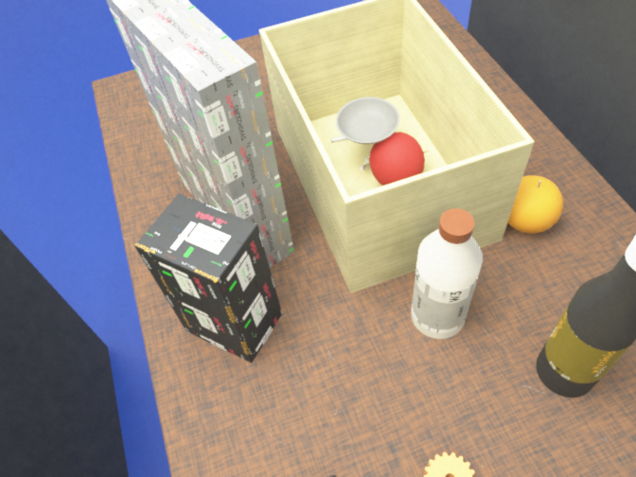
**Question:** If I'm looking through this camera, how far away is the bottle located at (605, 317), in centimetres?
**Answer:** 45.3

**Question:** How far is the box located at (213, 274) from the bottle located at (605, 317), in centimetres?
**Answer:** 32.7

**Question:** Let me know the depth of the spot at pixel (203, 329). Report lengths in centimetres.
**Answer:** 61.0

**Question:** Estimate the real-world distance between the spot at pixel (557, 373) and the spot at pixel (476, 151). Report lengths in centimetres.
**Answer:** 26.9

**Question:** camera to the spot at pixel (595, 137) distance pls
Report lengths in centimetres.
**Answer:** 88.8

